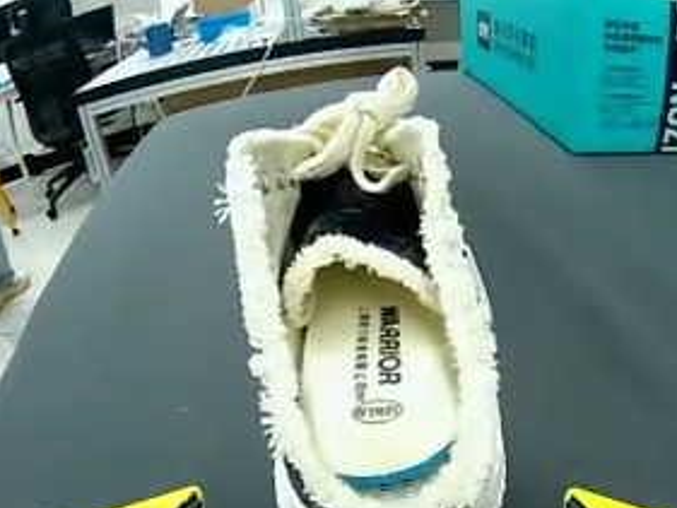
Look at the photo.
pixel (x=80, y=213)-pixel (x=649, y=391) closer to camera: pixel (x=649, y=391)
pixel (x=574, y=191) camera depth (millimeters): 344
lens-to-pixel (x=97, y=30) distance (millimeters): 2480
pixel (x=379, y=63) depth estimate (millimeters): 1326
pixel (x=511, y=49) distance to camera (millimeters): 484
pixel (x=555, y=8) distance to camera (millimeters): 370
